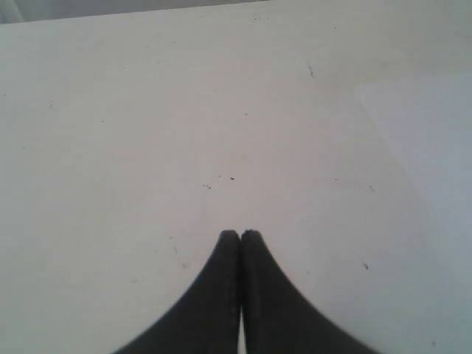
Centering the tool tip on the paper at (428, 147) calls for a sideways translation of one hundred seventy-three millimetres to the right.
